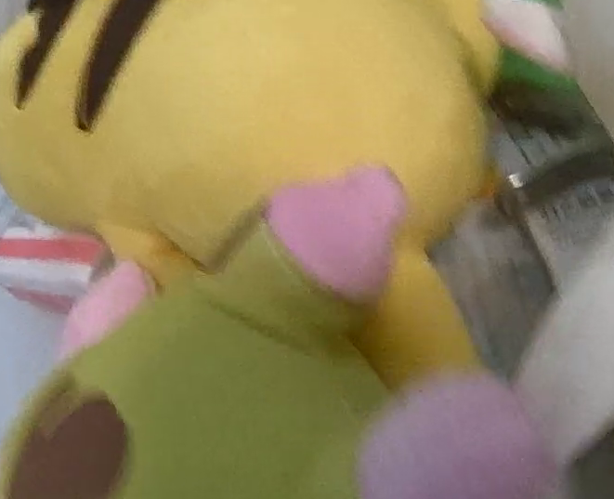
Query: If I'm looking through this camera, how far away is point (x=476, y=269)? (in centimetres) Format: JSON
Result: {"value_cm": 22.3}
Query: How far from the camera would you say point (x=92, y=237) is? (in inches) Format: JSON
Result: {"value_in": 10.5}
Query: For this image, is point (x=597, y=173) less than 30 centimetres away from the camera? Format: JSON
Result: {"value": true}
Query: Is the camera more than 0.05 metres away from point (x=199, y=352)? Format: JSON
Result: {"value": true}
